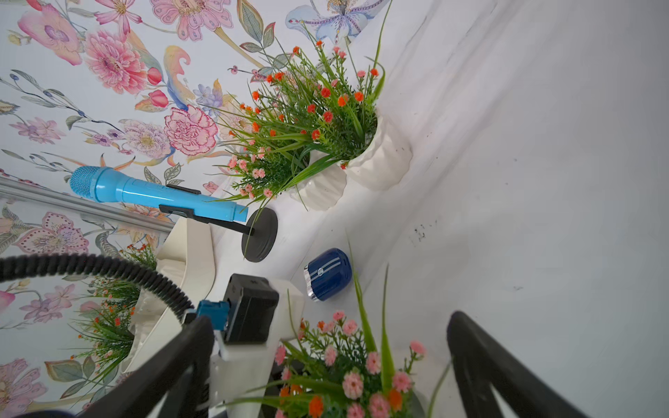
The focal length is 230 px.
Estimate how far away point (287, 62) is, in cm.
54.8
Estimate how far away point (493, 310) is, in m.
0.21
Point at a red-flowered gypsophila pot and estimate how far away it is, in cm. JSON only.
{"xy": [379, 167], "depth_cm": 29.6}
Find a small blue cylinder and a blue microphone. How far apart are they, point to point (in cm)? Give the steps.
Small blue cylinder: at (328, 272), depth ≈ 31.6 cm
Blue microphone: at (98, 183), depth ≈ 31.8 cm
Offset across the image ≈ 33.3 cm
Depth offset = 31.8 − 31.6 = 0.2 cm
Straight-line distance = √(offset across the image² + depth offset²) = √(33.3² + 0.2²) = 33.3 cm
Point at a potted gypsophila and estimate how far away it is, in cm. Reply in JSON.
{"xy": [349, 382], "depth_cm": 13.2}
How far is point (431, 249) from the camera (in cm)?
26.6
